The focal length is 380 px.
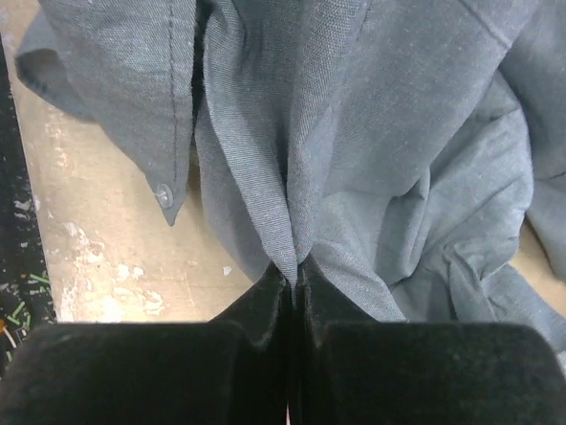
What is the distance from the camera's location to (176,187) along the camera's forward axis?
16.4 cm

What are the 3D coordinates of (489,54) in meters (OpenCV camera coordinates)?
(0.070, -0.054, 0.125)

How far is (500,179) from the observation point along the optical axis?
0.191 m

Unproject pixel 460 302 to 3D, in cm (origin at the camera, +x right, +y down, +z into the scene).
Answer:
(8.6, 4.4, 17.9)

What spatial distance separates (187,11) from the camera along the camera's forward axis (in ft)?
0.302

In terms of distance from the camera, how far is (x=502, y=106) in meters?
0.197

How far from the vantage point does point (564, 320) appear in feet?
0.511

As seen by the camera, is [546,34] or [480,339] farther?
[546,34]

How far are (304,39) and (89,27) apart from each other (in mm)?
54

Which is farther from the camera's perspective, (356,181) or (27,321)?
(27,321)

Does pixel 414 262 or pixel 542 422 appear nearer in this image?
pixel 542 422

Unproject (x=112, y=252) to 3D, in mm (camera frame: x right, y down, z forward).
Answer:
(-98, 23, 218)

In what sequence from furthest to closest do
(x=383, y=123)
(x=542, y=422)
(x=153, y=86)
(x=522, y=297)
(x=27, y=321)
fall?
1. (x=27, y=321)
2. (x=522, y=297)
3. (x=383, y=123)
4. (x=153, y=86)
5. (x=542, y=422)

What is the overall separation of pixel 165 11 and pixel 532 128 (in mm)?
194

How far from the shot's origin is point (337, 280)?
0.495 ft

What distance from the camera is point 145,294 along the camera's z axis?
22.0 cm

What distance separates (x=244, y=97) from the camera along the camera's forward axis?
0.112 metres

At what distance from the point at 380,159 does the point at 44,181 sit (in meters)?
0.183

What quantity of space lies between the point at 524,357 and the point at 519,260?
27.8cm

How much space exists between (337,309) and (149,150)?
0.095 metres

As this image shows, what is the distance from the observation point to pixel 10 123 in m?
0.223

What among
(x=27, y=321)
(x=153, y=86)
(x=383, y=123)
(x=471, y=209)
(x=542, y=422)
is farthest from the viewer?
(x=27, y=321)

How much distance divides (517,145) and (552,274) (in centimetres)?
13.6
